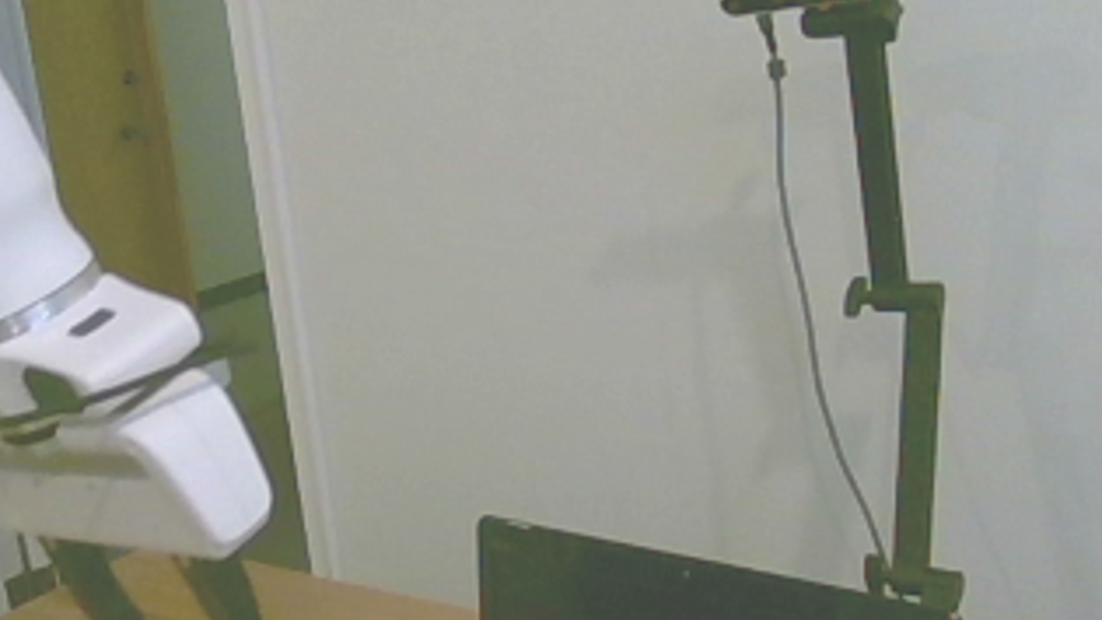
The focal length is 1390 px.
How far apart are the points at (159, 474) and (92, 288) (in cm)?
8.9
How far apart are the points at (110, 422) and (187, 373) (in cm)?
4.0
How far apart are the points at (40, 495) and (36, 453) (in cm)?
2.6
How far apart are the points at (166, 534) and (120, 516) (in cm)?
2.9
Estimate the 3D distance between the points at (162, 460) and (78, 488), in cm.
8.7
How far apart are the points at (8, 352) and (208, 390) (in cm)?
8.6
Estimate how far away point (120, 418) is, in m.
0.579
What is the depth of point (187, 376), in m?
0.597
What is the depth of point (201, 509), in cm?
58.8
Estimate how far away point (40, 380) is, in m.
0.586
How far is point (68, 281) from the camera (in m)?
0.611
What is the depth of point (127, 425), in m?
0.579
